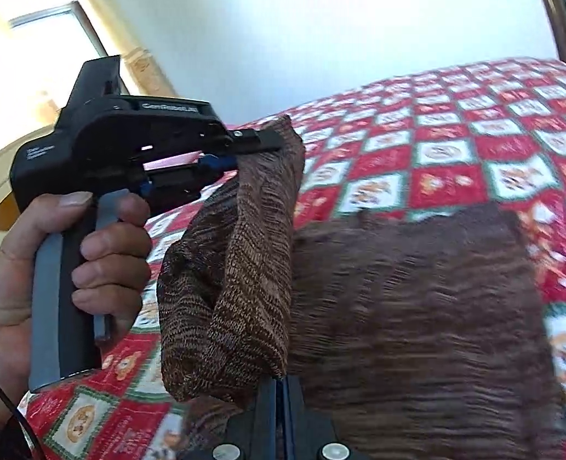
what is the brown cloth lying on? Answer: a red and white checkered, floral bedspread
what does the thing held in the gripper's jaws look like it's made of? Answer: it looks like a soft knitted fabric.
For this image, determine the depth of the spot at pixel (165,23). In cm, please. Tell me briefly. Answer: 206.4 cm from the camera.
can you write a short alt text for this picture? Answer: a hand-held gripper lifts part of a brown knit cloth off a patterned bedspread.
